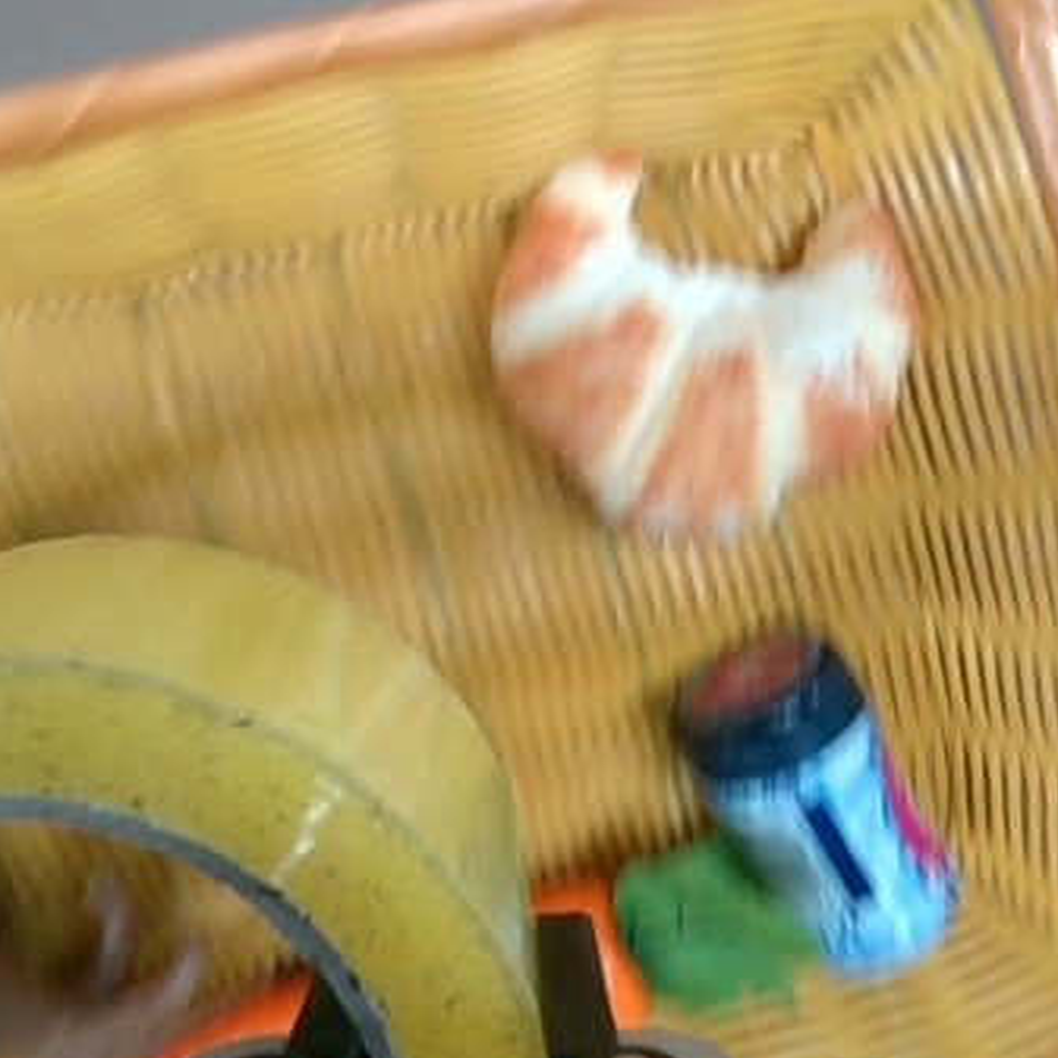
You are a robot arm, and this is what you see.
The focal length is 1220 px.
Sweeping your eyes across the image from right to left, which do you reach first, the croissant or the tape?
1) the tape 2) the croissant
2
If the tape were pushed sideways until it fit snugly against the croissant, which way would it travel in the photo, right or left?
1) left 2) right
2
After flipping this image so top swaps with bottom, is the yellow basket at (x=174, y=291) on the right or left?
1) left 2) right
1
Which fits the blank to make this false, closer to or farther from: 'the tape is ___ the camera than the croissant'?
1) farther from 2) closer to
1
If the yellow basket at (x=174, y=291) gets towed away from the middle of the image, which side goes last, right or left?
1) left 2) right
2
